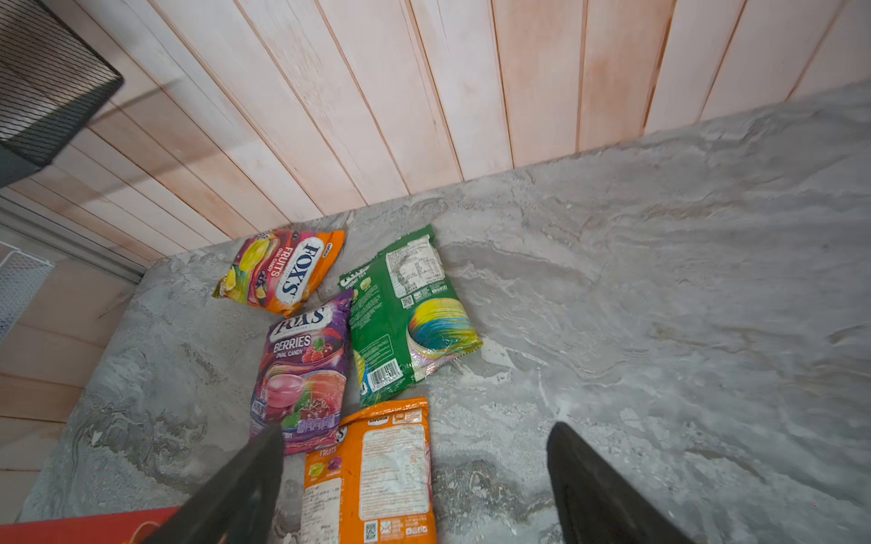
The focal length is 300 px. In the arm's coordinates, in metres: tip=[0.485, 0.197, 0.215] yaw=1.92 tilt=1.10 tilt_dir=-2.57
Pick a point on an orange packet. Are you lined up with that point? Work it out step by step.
Orange packet: at (367, 497)
Going straight down, the gripper lands at: (506, 465)
Gap right in the image: about -0.110 m
Gap up in the image: about -0.019 m
Image right, in the arm's axes = (cos(yaw), sin(yaw)) = (cos(1.92), sin(1.92)) = (-0.342, 0.940)
Image up, in the arm's axes = (-sin(yaw), cos(yaw)) = (-0.940, -0.342)
Move = gap right * image right + gap up * image up = -0.110 * (-0.342, 0.940) + (-0.019) * (-0.940, -0.342) = (0.055, -0.097) m
Target = tip + move = (0.485, 0.197) + (0.055, -0.097) = (0.540, 0.100) m
Distance to move = sqrt(0.055^2 + (-0.097)^2) = 0.112 m
Lined up (within 0.02 m)? 0.112 >= 0.02, so no
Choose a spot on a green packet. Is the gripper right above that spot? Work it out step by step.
Green packet: at (413, 329)
Going straight down, the gripper lands at: (506, 465)
Gap right in the image: about -0.070 m
Gap up in the image: about 0.109 m
Image right, in the arm's axes = (cos(yaw), sin(yaw)) = (cos(1.92), sin(1.92)) = (-0.342, 0.940)
Image up, in the arm's axes = (-sin(yaw), cos(yaw)) = (-0.940, -0.342)
Move = gap right * image right + gap up * image up = -0.070 * (-0.342, 0.940) + 0.109 * (-0.940, -0.342) = (-0.079, -0.103) m
Target = tip + move = (0.485, 0.197) + (-0.079, -0.103) = (0.406, 0.094) m
Distance to move = sqrt((-0.079)^2 + (-0.103)^2) = 0.130 m
Lined up (within 0.02 m)? 0.130 >= 0.02, so no
